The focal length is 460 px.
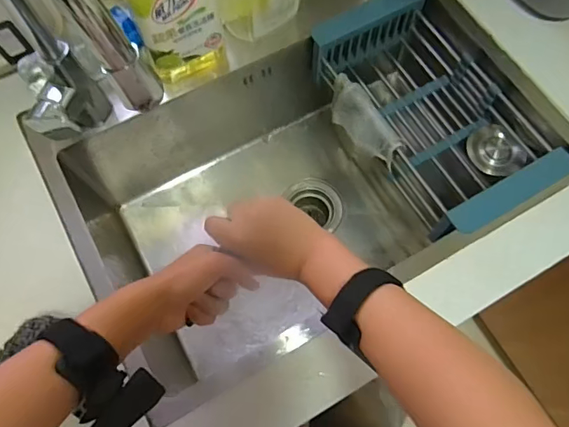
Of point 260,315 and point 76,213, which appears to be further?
point 260,315

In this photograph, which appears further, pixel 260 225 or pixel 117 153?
pixel 117 153

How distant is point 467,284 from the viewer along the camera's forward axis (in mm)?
542

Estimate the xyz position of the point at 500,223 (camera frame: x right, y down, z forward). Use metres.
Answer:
(0.261, 0.013, 0.548)

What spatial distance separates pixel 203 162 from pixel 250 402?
418 millimetres

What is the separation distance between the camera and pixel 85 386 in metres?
0.324

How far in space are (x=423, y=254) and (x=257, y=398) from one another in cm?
25.2

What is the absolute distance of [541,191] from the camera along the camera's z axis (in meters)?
0.564

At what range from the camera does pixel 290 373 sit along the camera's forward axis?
500 mm

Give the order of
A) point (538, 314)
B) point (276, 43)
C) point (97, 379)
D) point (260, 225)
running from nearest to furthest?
point (97, 379)
point (260, 225)
point (276, 43)
point (538, 314)

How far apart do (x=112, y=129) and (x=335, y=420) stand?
51.1cm

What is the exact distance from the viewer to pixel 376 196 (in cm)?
86.0

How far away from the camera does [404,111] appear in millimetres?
713

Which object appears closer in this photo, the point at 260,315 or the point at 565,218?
the point at 565,218

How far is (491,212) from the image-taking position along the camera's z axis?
1.819ft

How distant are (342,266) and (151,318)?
0.158 m

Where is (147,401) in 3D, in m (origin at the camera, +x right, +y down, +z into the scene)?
(-0.106, 0.145, 0.356)

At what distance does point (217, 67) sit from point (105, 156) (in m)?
0.204

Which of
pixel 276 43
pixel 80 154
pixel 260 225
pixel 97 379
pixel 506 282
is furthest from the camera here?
pixel 276 43

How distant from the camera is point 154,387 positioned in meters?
0.364

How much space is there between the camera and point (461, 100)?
712 millimetres

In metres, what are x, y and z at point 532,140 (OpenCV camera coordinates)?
(0.346, -0.102, 0.634)

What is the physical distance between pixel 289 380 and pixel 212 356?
21.8cm
